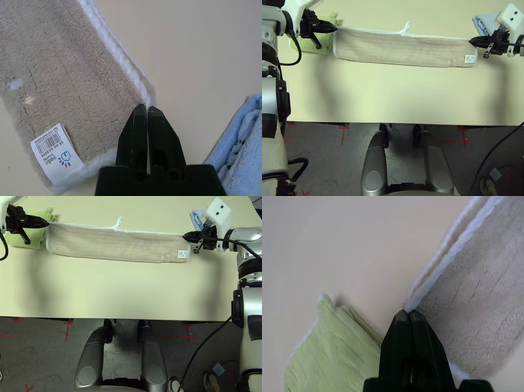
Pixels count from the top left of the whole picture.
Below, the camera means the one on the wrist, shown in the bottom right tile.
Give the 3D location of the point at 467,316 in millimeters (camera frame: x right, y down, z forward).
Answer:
(72, 22, 164)

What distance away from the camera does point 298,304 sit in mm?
295

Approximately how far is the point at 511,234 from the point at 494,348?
0.113m

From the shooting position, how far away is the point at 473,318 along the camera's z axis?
163 mm

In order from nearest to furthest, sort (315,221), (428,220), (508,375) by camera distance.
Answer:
(508,375) < (428,220) < (315,221)

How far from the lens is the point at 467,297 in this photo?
16.5 cm

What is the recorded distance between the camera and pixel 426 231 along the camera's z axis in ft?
0.778

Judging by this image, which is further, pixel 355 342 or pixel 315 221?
pixel 315 221

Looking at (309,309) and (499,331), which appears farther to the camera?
(309,309)

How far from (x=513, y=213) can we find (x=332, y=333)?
0.761 feet

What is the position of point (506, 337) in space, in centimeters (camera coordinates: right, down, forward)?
(11.2, 4.3, 16.8)

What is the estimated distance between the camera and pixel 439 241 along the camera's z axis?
0.740ft

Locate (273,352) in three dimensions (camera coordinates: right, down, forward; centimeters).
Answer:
(-20.4, 10.1, 28.8)

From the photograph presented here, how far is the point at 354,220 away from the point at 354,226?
1.2 centimetres

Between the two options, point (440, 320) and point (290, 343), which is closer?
point (440, 320)

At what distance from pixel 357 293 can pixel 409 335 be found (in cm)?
17.8

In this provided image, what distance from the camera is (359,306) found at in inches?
9.75

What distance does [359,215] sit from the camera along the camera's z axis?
29.5 centimetres

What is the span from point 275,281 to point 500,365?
1.287 feet

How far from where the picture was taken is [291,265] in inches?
12.99

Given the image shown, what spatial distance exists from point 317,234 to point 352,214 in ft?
0.267

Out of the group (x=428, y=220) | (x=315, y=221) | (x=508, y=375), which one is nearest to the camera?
(x=508, y=375)

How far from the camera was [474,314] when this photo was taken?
0.163m
